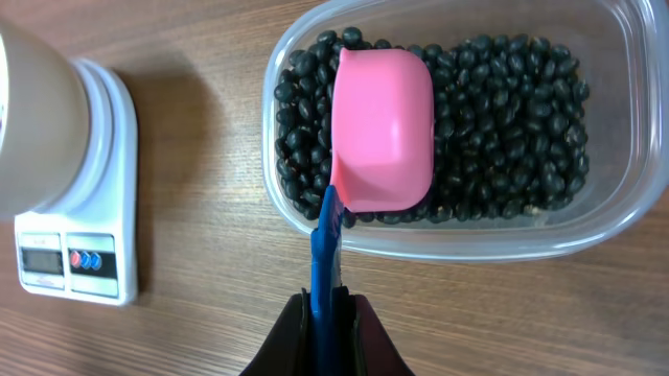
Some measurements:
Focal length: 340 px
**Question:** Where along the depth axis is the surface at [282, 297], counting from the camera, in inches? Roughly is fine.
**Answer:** Approx. 10 inches

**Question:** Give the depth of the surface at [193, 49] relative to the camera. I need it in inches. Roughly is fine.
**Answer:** Approx. 11 inches

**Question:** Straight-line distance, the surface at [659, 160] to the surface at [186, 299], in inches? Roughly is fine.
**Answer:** Approx. 12 inches

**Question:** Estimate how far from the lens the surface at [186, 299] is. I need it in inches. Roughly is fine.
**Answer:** Approx. 11 inches

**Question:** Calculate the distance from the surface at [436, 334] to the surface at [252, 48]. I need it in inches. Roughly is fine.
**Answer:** Approx. 9 inches

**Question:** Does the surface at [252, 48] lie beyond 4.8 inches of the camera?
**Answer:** Yes

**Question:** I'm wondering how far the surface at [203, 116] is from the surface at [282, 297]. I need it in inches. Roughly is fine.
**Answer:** Approx. 6 inches

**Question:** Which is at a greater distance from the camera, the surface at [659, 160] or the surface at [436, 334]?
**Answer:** The surface at [436, 334]

